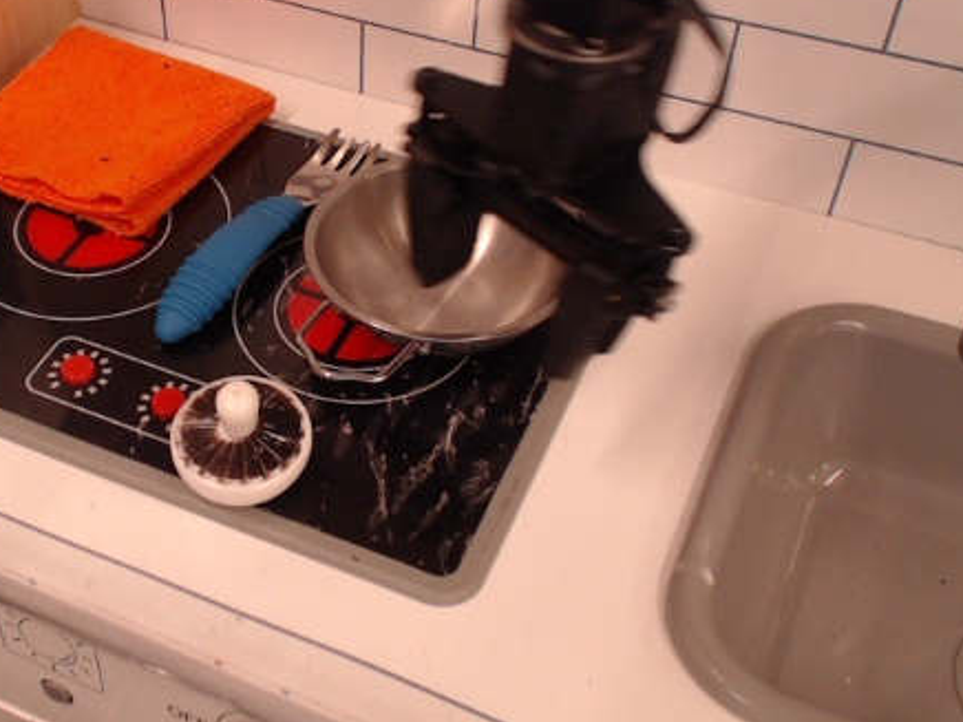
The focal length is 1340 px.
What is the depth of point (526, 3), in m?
0.361
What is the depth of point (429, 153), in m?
0.417
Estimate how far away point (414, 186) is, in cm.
42.7
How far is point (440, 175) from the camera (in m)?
0.417
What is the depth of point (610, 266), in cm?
38.4
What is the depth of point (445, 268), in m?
0.453
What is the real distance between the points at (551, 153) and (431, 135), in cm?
5.3
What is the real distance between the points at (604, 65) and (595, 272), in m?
0.061
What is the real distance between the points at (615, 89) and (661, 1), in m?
0.033
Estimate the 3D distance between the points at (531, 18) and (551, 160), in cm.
4.1
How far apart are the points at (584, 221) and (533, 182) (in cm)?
2.5
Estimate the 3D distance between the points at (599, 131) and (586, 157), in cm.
0.9
